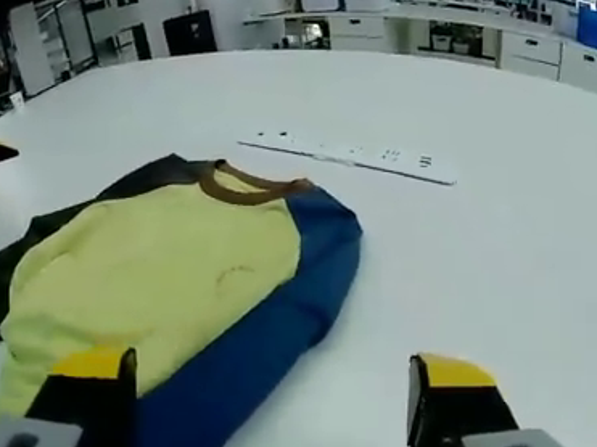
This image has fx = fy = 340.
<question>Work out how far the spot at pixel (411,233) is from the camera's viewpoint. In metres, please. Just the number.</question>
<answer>0.286</answer>
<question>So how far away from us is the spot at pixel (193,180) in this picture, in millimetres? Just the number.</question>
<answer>379</answer>
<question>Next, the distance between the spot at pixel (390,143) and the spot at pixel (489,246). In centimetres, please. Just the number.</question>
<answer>20.1</answer>
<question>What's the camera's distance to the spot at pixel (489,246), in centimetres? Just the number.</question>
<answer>26.1</answer>
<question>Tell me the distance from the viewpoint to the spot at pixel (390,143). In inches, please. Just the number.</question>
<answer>16.3</answer>
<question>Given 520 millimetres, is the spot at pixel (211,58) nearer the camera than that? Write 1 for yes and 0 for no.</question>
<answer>0</answer>
